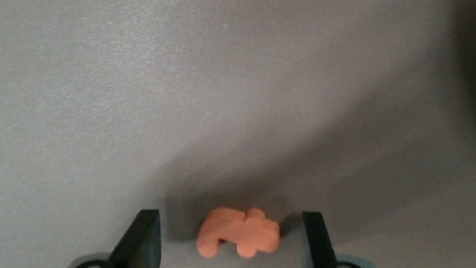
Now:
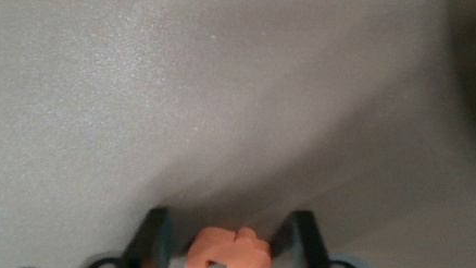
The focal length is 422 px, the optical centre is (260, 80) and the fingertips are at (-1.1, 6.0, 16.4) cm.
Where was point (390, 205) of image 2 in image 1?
[397, 192]
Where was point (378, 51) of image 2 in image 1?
[385, 40]
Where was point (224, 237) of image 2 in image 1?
[235, 216]
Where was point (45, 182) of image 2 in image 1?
[64, 163]
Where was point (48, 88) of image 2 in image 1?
[67, 73]
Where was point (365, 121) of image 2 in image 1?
[372, 108]
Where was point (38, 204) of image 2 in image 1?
[57, 184]
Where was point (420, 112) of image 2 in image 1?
[425, 99]
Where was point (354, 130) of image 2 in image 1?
[361, 116]
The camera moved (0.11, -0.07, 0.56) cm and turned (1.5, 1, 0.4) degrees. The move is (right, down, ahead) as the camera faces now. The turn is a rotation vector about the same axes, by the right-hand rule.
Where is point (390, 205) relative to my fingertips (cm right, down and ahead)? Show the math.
Same point in image 1: (397, 192)
Lens distortion: small
Corrected for the turn = (397, 192) rotated by (-1.5, -1, -0.4) degrees = (391, 202)
Disparity in y = 202 - 205 = -3 px, too small to triangulate
Estimated depth ≈ 15.2 cm
Right of the camera = (x - centre x) × depth / focal length = (390 - 260) × 15.2 / 422 = 4.7 cm
Down from the camera = (y - centre y) × depth / focal length = (205 - 80) × 15.2 / 422 = 4.5 cm
Offset = (right, down, depth) - fingertips = (4.7, 4.5, 15.2) - (-1.1, 6.0, 16.4) = (5.8, -1.5, -1.2) cm
Would the fingertips close on that exact spot? no
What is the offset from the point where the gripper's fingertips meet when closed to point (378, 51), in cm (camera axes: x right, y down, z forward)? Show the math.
Same point in image 1: (385, 40)
Lens distortion: small
Corrected for the turn = (385, 40) rotated by (-1.5, -1, -0.4) degrees = (377, 50)
Disparity in x = 377 - 378 = -1 px, too small to triangulate
Estimated depth ≈ 14.5 cm
Right of the camera = (x - centre x) × depth / focal length = (378 - 260) × 14.5 / 422 = 4.1 cm
Down from the camera = (y - centre y) × depth / focal length = (51 - 80) × 14.5 / 422 = -1.0 cm
Offset = (right, down, depth) - fingertips = (4.1, -1.0, 14.5) - (-1.1, 6.0, 16.4) = (5.2, -7.0, -1.9) cm
Would the fingertips close on that exact spot? no
